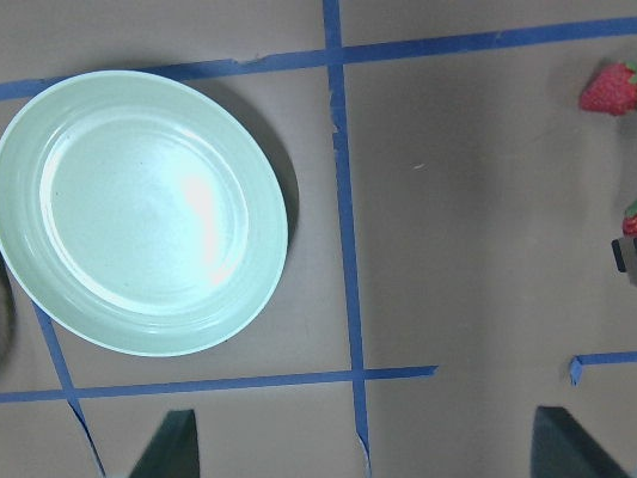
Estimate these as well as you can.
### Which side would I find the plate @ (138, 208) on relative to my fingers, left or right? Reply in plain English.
Measured against the claw, the plate @ (138, 208) lies left.

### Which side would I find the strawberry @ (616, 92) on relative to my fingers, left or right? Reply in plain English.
Measured against the claw, the strawberry @ (616, 92) lies right.

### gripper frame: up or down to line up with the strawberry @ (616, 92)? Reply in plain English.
In the end effector's frame, the vertical direction toward the strawberry @ (616, 92) is up.

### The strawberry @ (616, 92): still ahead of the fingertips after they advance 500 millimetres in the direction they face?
no

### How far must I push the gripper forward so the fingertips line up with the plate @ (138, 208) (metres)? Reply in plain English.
The gripper's remaining advance to be level with the plate @ (138, 208) is 0.233 metres.

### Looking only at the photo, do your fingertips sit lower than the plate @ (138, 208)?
Yes.

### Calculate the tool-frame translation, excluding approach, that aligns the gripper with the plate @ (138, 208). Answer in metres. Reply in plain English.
The in-plane displacement from the gripper axis to the plate @ (138, 208) amounts to 0.144 metres to the left and 0.044 metres up.

